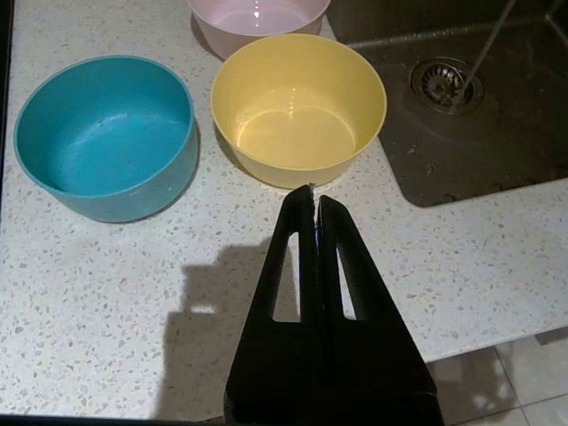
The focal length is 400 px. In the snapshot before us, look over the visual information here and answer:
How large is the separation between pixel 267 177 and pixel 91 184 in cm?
13.0

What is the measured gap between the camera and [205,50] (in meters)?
0.37

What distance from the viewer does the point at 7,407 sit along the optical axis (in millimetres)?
233

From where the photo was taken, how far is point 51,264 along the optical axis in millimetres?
273

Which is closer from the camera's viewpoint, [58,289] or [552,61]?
[58,289]

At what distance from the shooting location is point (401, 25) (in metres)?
0.39

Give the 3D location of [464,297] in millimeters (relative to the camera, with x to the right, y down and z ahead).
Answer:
(122, 58, 275)

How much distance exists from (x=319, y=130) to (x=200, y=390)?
212 millimetres

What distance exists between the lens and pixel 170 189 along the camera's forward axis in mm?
270

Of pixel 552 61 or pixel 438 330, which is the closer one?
pixel 438 330

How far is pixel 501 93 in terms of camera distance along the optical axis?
36.2cm

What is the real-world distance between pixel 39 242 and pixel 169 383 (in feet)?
0.45

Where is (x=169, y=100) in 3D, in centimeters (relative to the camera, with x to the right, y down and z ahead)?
(-8.7, -8.5, 30.6)

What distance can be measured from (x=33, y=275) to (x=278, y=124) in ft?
0.70

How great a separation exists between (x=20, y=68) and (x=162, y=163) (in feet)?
0.56

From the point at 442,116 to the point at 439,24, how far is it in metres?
0.11

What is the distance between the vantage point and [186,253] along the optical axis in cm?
28.2

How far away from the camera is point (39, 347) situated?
0.25 meters

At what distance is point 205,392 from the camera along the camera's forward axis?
242 mm

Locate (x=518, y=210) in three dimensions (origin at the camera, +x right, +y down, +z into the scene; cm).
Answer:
(17.6, -0.2, 30.8)
